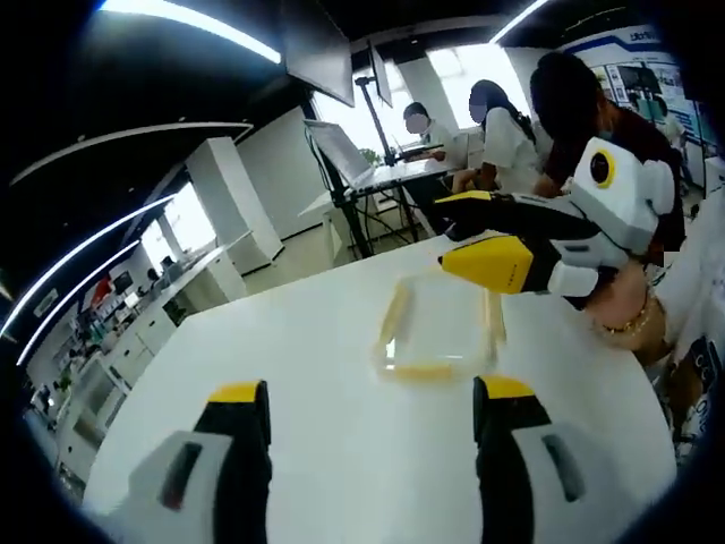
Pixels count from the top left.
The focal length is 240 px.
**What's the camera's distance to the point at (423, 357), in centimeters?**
26.3 centimeters

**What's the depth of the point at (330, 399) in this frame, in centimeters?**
25.7 centimeters

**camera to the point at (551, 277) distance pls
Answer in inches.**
4.3 inches

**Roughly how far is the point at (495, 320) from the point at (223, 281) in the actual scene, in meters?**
2.928 meters

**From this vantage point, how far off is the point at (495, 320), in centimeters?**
26.2 centimeters

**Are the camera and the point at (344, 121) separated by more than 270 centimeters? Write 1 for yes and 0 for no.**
1

